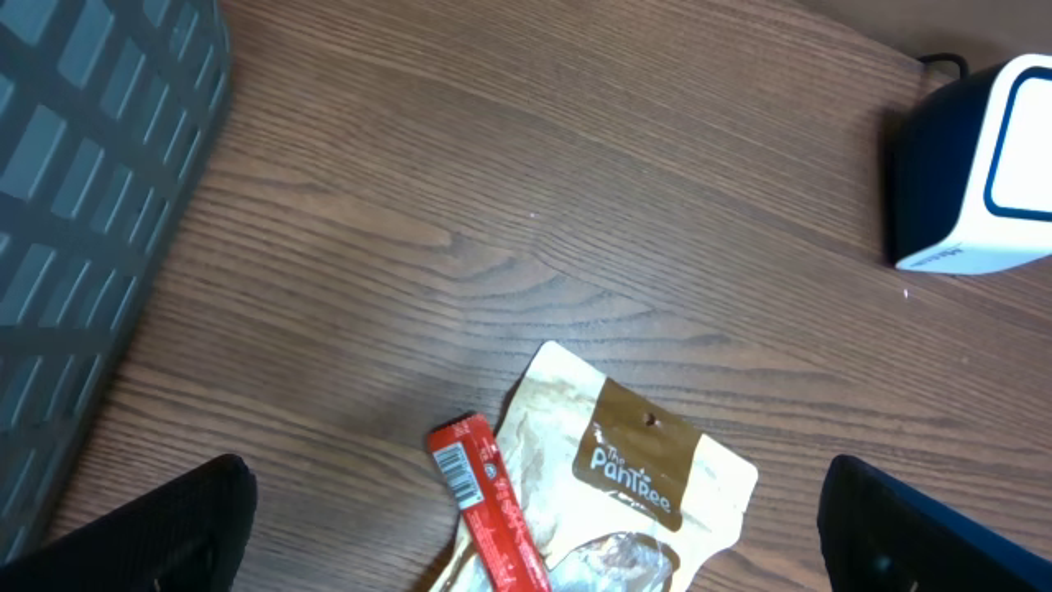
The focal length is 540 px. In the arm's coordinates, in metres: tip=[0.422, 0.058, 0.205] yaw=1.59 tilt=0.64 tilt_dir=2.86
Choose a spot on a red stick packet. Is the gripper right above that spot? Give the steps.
Red stick packet: pixel (462, 444)
Spot straight below the gripper: (444, 413)
Gap right in the picture ≈ 0.009 m
Gap up in the picture ≈ -0.015 m
Picture right, in the arm's axes = (cos(yaw), sin(yaw)) = (cos(1.59), sin(1.59)) = (-0.019, 1.000)
Picture up, in the arm's axes = (-sin(yaw), cos(yaw)) = (-1.000, -0.019)
Move = gap right × picture right + gap up × picture up = 0.009 × (-0.019, 1.000) + (-0.015) × (-1.000, -0.019) = (0.015, 0.009) m
New position = tip + move = (0.422, 0.058) + (0.015, 0.009) = (0.437, 0.067) m
Distance to move = √(0.015² + 0.009²) = 0.017 m
Lined up (within 0.02 m)? 0.017 < 0.02, so yes
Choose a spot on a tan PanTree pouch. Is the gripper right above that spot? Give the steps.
Tan PanTree pouch: pixel (633, 487)
Spot straight below the gripper: (444, 413)
Gap right in the picture ≈ 0.100 m
Gap up in the picture ≈ -0.038 m
Picture right, in the arm's axes = (cos(yaw), sin(yaw)) = (cos(1.59), sin(1.59)) = (-0.019, 1.000)
Picture up, in the arm's axes = (-sin(yaw), cos(yaw)) = (-1.000, -0.019)
Move = gap right × picture right + gap up × picture up = 0.100 × (-0.019, 1.000) + (-0.038) × (-1.000, -0.019) = (0.036, 0.101) m
New position = tip + move = (0.422, 0.058) + (0.036, 0.101) = (0.458, 0.159) m
Distance to move = √(0.036² + 0.101²) = 0.107 m
Lined up (within 0.02 m)? 0.107 ≥ 0.02, so no
